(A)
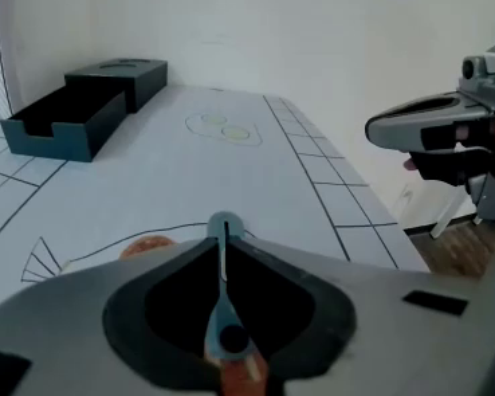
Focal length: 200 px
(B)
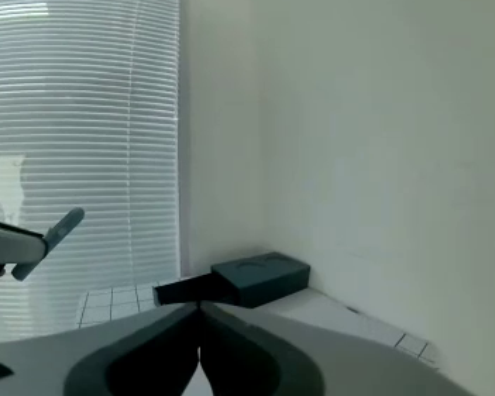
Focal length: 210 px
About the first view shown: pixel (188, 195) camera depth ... 18.8 centimetres.
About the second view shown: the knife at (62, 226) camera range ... 16.9 centimetres.
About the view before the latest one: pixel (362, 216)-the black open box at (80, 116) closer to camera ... Pixel (362, 216).
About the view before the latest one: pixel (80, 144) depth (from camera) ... 16.2 centimetres.
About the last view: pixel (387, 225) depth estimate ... 38.7 centimetres.
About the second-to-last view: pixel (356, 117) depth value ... 56.7 centimetres.
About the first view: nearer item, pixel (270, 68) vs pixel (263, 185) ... Pixel (263, 185).
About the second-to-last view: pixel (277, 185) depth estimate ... 22.8 centimetres.
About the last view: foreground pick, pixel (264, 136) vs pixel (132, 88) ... Pixel (132, 88).
